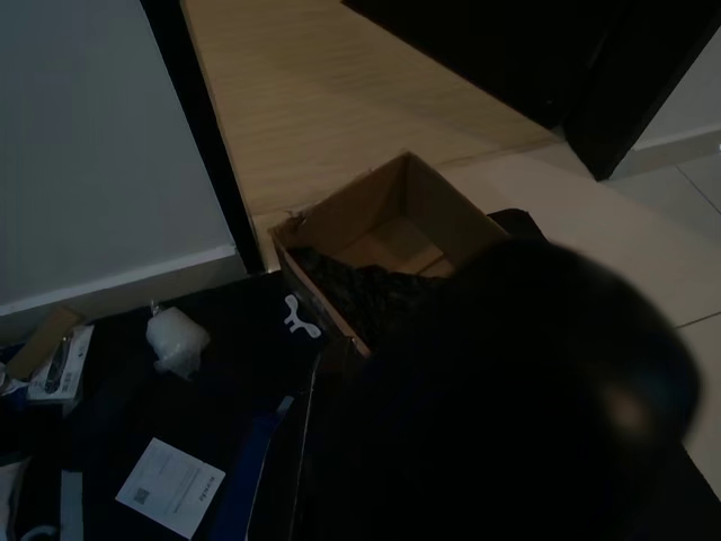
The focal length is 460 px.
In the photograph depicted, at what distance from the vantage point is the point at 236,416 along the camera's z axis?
0.607m

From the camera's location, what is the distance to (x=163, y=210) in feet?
1.883

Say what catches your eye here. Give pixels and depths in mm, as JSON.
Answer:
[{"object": "dark blob", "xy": [508, 395], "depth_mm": 122}]

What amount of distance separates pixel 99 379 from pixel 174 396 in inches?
4.28

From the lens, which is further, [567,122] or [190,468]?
[567,122]

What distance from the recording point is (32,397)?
0.611m

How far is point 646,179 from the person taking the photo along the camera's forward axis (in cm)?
91.9

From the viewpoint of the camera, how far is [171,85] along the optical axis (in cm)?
44.1

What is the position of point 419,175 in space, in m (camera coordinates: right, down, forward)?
(0.094, -0.138, 0.708)

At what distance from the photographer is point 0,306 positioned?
0.598m

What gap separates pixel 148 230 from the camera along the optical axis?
1.939 feet

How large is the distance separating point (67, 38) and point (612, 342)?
45.5 cm

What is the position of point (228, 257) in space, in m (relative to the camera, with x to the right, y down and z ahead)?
(-0.194, -0.010, 0.673)

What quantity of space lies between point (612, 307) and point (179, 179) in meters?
0.513

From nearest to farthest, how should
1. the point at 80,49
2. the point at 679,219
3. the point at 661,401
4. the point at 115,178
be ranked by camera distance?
the point at 661,401 < the point at 80,49 < the point at 115,178 < the point at 679,219

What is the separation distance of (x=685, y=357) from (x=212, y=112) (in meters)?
0.467

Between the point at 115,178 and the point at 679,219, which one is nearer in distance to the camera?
the point at 115,178

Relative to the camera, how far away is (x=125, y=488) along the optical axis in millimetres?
563
